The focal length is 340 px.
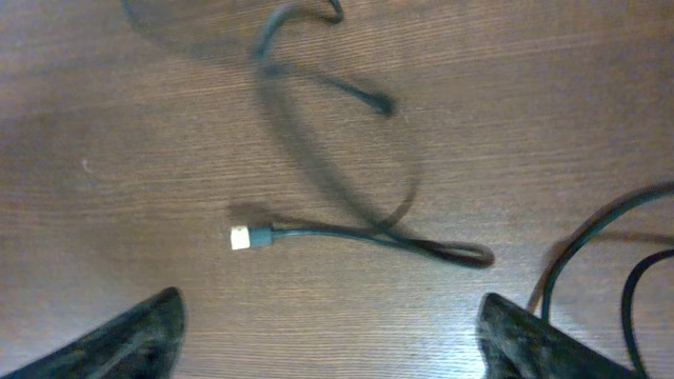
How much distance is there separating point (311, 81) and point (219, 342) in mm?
233

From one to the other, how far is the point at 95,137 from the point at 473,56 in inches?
12.90

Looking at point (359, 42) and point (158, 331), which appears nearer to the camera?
point (158, 331)

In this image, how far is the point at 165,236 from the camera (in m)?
0.296

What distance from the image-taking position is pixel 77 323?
0.310 meters

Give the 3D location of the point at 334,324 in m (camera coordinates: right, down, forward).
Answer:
(0.000, 0.111, 0.278)

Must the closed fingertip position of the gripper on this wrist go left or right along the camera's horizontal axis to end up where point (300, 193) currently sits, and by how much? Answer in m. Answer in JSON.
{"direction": "left", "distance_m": 0.027}

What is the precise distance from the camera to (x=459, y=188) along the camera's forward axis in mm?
263

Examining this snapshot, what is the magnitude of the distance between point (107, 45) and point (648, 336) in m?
0.491

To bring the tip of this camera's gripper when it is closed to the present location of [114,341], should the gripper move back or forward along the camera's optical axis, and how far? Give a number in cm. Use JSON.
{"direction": "back", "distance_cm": 3.0}

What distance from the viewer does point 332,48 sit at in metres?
0.273

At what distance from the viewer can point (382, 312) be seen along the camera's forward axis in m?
0.272

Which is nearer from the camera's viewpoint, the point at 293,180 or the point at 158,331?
the point at 158,331

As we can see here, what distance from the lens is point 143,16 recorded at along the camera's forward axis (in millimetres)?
295

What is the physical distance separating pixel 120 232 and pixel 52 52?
176mm

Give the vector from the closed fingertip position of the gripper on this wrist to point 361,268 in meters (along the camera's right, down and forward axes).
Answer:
(0.022, 0.030, 0.179)

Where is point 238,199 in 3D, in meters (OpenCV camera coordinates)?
(-0.080, 0.010, 0.287)

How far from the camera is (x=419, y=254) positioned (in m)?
0.268

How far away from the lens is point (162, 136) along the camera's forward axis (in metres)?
0.295

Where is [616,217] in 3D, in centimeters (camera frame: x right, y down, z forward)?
(20.6, 2.2, 24.7)

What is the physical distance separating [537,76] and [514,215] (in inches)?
4.15

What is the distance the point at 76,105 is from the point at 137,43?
0.080m

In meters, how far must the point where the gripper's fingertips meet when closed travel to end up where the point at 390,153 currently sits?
0.190

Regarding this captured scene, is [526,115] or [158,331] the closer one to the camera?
[158,331]

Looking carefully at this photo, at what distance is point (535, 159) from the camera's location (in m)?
0.255
